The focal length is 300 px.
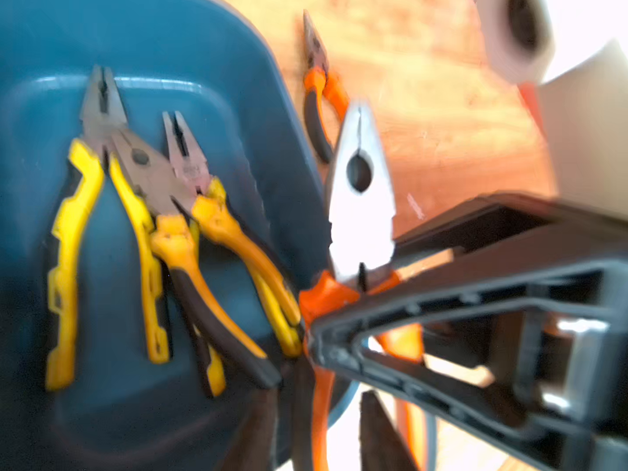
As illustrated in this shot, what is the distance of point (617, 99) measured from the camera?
0.080 meters

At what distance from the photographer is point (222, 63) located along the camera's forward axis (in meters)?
0.210

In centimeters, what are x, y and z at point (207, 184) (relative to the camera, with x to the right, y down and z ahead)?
(-6.9, -3.1, 19.2)

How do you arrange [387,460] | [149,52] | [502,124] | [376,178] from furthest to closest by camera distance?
1. [502,124]
2. [149,52]
3. [376,178]
4. [387,460]

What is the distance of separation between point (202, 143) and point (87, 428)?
6.68 inches

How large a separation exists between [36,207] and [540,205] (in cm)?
23.6

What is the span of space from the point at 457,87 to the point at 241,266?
1.333ft

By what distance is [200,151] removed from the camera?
0.651 ft

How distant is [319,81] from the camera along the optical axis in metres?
0.274

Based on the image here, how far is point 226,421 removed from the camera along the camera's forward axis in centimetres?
16.4

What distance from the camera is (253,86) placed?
0.205 meters

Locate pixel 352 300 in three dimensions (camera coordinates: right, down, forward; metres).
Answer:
(0.014, 0.022, 0.109)

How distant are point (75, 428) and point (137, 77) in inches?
7.87

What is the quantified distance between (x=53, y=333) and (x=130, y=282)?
0.039m

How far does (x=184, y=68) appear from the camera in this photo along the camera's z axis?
212mm

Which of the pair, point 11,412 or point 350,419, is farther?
point 350,419

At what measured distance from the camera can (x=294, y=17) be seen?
316mm

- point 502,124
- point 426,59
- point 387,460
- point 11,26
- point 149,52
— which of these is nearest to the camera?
point 387,460

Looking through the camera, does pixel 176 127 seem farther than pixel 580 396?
Yes

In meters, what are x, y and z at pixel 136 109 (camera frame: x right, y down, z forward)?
(-0.121, -0.080, 0.201)

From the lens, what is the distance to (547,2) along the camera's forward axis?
2.87 inches

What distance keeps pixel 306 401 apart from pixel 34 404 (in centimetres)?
12.8
